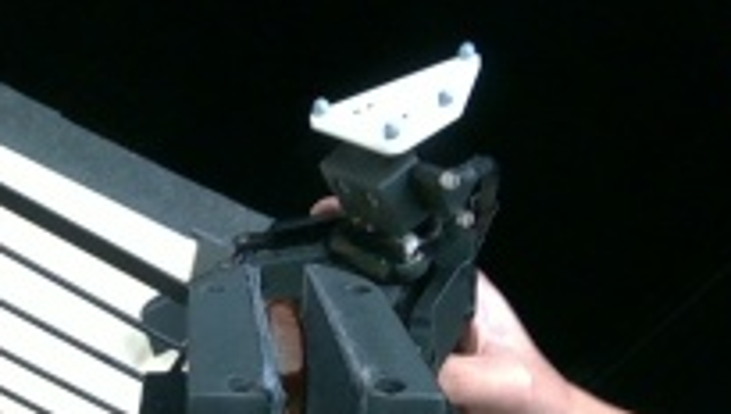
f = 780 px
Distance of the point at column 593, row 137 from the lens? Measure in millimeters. 1369
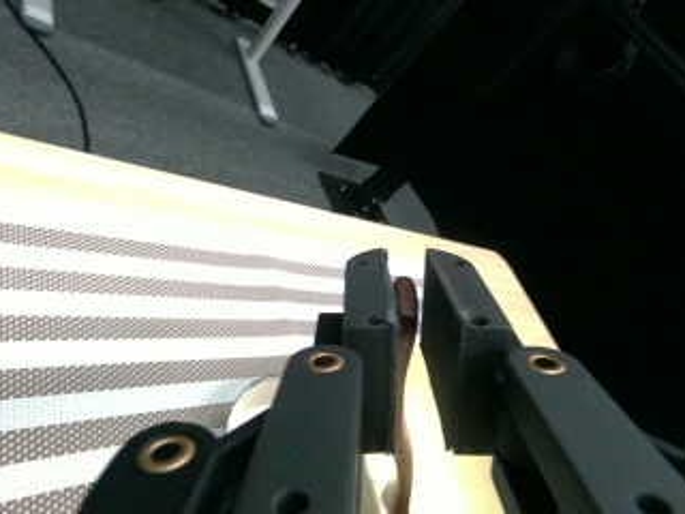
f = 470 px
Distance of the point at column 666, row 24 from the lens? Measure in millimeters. 1159
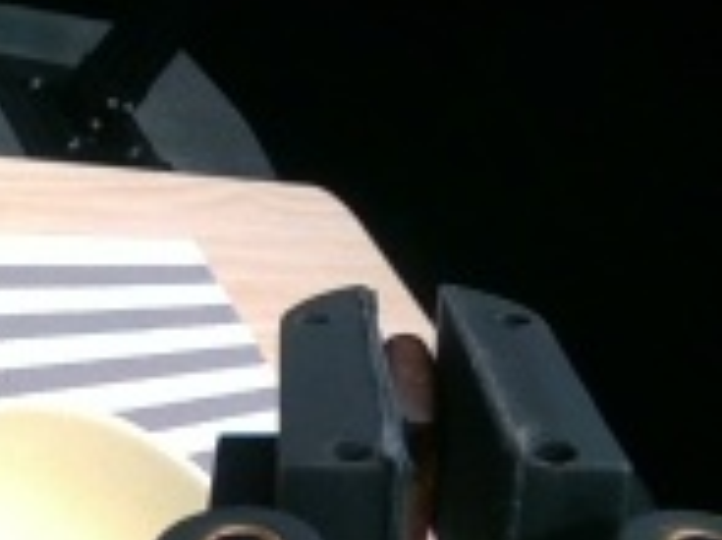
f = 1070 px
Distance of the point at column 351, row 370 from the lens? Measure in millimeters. 95
